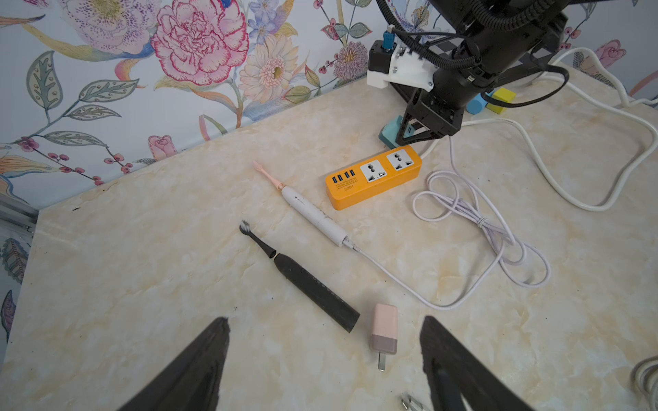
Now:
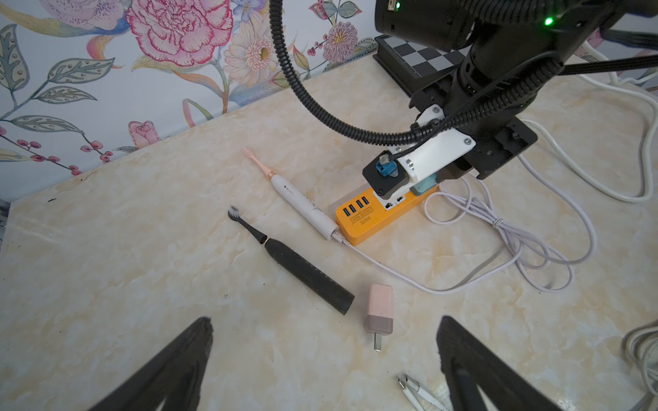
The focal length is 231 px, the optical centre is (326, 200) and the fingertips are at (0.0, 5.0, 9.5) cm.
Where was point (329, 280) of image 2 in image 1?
[335, 297]
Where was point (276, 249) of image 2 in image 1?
[285, 265]
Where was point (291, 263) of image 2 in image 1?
[298, 279]
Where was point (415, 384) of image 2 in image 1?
[418, 406]
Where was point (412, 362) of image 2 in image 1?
[415, 383]
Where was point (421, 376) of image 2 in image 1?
[424, 397]
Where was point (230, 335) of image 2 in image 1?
[239, 347]
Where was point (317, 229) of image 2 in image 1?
[328, 236]
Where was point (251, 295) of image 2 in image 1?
[259, 309]
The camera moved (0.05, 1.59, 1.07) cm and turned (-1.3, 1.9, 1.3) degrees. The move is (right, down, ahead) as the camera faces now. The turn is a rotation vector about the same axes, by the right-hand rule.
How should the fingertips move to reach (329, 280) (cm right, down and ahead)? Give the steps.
Same point in image 1: (335, 297)
Lens distortion: small, but non-square pixels can throw off triangulation
Depth by eye ≈ 28.4 cm
Right of the camera ≈ 0.4 cm
Down from the camera ≈ 9.2 cm
Offset = (right, down, depth) - fingertips = (0.4, 9.2, 28.4) - (0.0, 5.0, 9.5) = (0.4, 4.2, 18.9) cm
Between the fingers? no
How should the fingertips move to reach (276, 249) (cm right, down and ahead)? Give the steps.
Same point in image 1: (285, 265)
Lens distortion: small, but non-square pixels can throw off triangulation
Depth by eye ≈ 30.3 cm
Right of the camera ≈ -6.5 cm
Down from the camera ≈ 6.1 cm
Offset = (right, down, depth) - fingertips = (-6.5, 6.1, 30.3) - (0.0, 5.0, 9.5) = (-6.5, 1.1, 20.8) cm
Between the fingers? no
